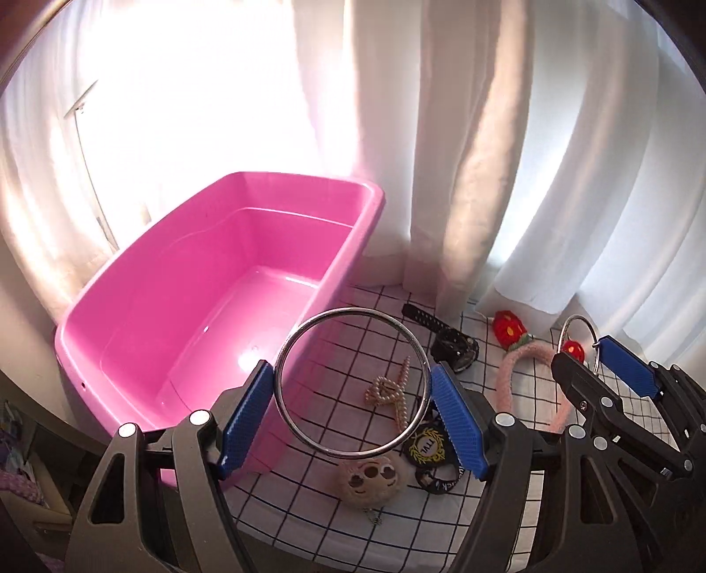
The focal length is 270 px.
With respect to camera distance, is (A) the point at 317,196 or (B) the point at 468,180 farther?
(A) the point at 317,196

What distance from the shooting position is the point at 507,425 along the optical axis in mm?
66

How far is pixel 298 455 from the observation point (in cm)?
26.9

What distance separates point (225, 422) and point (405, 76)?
32.6 centimetres

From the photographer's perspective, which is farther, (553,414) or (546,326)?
(546,326)

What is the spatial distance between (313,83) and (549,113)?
0.284m

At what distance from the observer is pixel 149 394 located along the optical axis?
0.270 meters

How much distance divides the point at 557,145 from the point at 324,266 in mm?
385

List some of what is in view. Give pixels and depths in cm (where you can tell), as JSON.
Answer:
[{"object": "pearl clip", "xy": [391, 392], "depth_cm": 30.3}, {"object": "grid cloth", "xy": [309, 494], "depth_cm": 23.7}, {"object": "pink tub", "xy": [212, 287], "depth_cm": 38.3}, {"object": "plain silver bangle", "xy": [353, 382]}]

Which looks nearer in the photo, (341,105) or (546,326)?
(341,105)

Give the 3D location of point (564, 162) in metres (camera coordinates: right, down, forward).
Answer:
(0.236, -0.147, 0.206)

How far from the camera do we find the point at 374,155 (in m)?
0.294

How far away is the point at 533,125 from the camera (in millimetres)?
224

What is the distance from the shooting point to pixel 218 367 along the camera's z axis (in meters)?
0.335

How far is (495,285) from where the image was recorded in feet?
1.205

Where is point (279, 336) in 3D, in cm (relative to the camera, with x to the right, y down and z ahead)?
(-10.7, 6.0, 37.8)

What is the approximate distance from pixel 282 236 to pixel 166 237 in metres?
0.185

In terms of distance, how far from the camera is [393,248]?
405 millimetres
